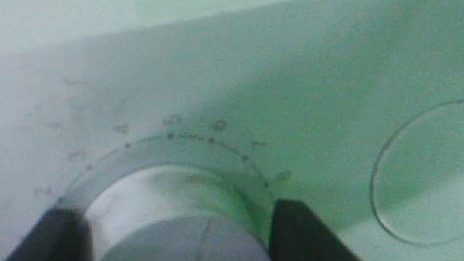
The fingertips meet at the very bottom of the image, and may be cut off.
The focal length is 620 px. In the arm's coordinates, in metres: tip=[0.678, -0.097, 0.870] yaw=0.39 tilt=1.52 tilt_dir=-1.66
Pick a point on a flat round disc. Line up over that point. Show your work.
Flat round disc: pixel (445, 171)
Where the gripper would land: (165, 255)
Error right in the image ≈ -0.009 m, after correcting for the viewing angle (in raw pixels, the point is right of the landing spot)
Error up in the image ≈ -0.009 m, after correcting for the viewing angle (in raw pixels, the point is above the landing spot)
Image right, in the arm's axes = (cos(yaw), sin(yaw)) = (cos(0.39), sin(0.39)) = (0.925, 0.380)
Image up, in the arm's axes = (-sin(yaw), cos(yaw)) = (-0.380, 0.925)
Move = error right * image right + error up * image up = -0.009 * (0.925, 0.380) + (-0.009) * (-0.380, 0.925) = (-0.005, -0.012) m
Target = tip + move = (0.678, -0.097) + (-0.005, -0.012) = (0.673, -0.109) m
Distance to move = sqrt((-0.005)^2 + (-0.012)^2) = 0.013 m
Lined up before moving (within 0.02 m)? 0.013 < 0.02, so yes
